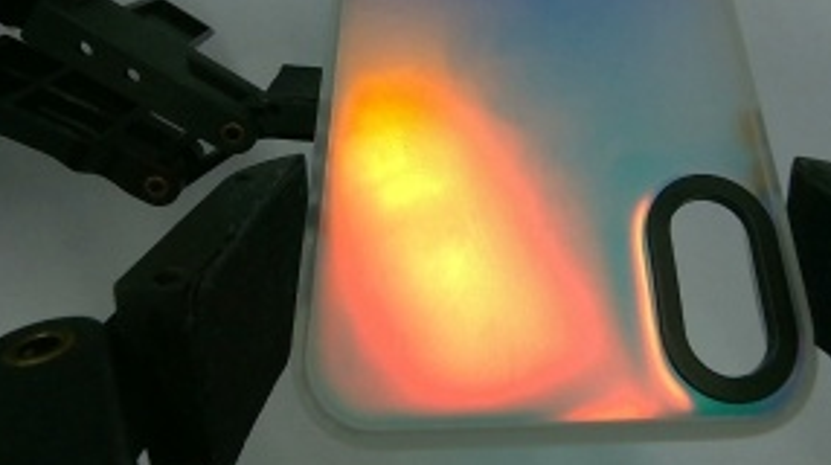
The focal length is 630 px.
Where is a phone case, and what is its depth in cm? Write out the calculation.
Location: (538, 106)
Endpoints: (323, 123), (759, 123)
Size in pixels = 759 - 323 = 436 px
Real size: about 6.1 cm
Distance from the camera = focal length * real size / size in pixels = 630 * 6.1 / 436 = 8.8 cm
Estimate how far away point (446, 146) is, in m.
0.087
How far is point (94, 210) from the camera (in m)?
0.253
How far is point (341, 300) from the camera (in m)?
0.080
